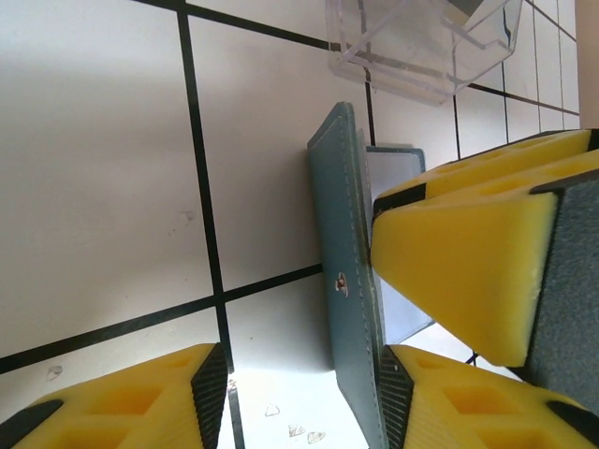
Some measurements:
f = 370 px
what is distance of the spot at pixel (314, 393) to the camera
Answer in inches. 6.3 inches, roughly.
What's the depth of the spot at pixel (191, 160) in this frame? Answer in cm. I'd say 12.5 centimetres.
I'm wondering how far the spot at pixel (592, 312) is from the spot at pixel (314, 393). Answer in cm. It comes to 12.2 centimetres.
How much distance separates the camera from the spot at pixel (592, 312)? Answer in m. 0.063 metres, roughly.
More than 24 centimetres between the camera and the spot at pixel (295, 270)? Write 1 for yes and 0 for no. 0
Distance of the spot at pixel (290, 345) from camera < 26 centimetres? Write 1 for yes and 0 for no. 1
